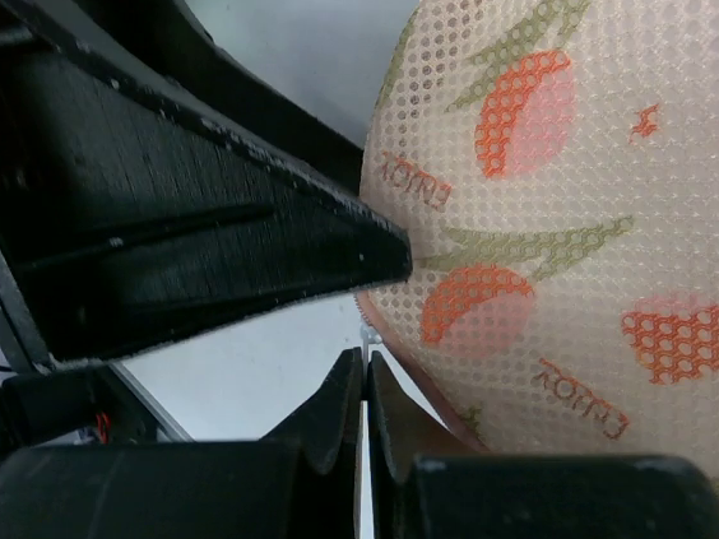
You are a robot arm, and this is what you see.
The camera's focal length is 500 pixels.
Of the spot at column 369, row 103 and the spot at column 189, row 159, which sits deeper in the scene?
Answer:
The spot at column 369, row 103, I'd say.
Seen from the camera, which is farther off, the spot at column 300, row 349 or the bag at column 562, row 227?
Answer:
I'd go with the spot at column 300, row 349.
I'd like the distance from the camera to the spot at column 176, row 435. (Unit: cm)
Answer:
I'd say 37.6 cm.
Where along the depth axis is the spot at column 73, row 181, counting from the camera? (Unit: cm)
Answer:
That's 10.1 cm.
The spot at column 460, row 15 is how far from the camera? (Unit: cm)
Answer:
11.6 cm or so.
